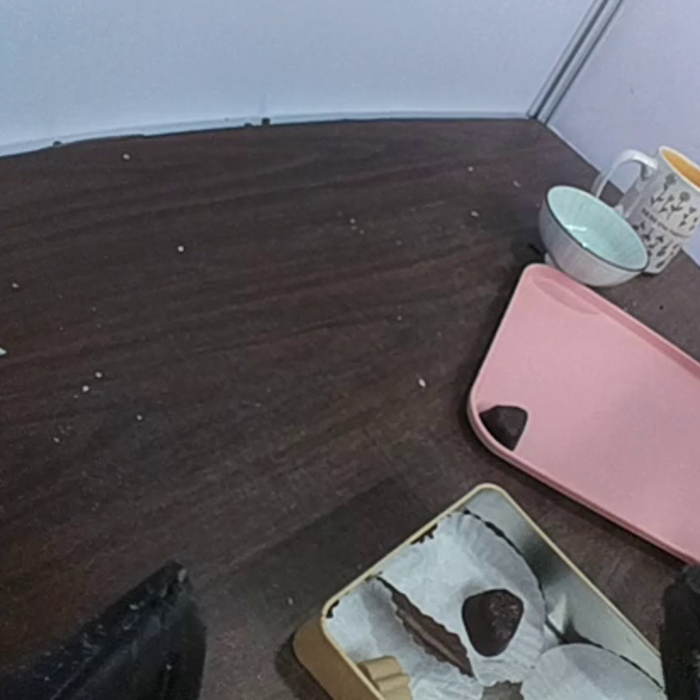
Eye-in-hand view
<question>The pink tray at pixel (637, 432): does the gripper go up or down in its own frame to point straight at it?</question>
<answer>For pointing at the pink tray at pixel (637, 432), the required vertical shift in the gripper's own frame is down.</answer>
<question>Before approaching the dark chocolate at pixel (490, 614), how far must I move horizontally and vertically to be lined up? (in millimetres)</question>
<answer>Go 28 mm right and 148 mm down.</answer>
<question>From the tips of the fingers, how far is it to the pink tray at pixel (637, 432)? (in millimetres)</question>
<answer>358 mm away.</answer>
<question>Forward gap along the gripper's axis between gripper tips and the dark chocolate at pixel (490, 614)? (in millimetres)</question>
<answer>The dark chocolate at pixel (490, 614) is 102 mm ahead.</answer>
